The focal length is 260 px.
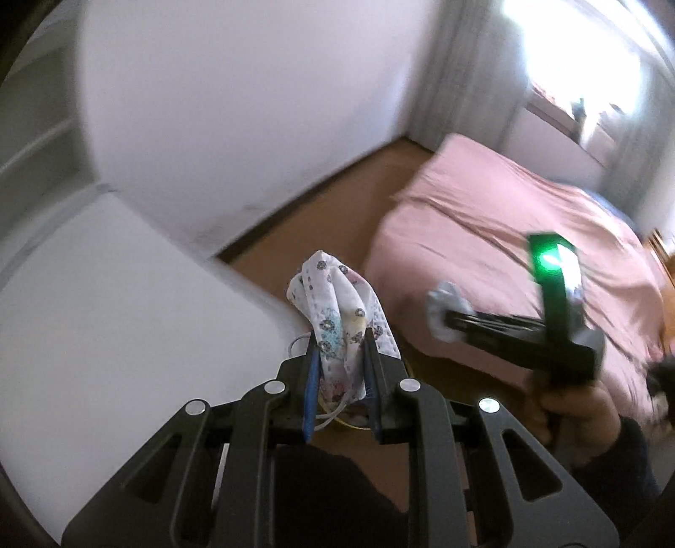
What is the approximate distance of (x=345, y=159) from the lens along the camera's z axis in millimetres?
1561

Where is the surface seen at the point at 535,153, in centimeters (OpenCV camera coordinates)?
(194.9, -118.7, 177.7)

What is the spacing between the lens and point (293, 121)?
92.3 cm

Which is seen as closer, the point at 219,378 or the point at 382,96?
the point at 219,378

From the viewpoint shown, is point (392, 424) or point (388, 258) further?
point (388, 258)

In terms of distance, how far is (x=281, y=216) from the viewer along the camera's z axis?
123.6 centimetres

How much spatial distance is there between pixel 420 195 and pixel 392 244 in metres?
0.319

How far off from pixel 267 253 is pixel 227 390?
3.267 feet

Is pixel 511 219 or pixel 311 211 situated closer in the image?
pixel 511 219

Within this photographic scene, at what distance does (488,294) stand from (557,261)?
0.506 meters

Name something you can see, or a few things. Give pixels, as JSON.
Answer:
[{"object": "white desk", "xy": [106, 316]}]

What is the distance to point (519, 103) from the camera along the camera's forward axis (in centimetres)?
159.0

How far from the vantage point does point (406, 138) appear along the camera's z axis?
251.2 centimetres

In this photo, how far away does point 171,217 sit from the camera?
65.9 cm

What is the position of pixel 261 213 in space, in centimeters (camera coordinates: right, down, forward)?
(-33.5, -26.7, 108.7)

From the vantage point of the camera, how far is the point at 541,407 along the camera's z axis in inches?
4.78

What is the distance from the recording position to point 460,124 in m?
2.076

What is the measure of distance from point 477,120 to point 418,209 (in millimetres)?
2082
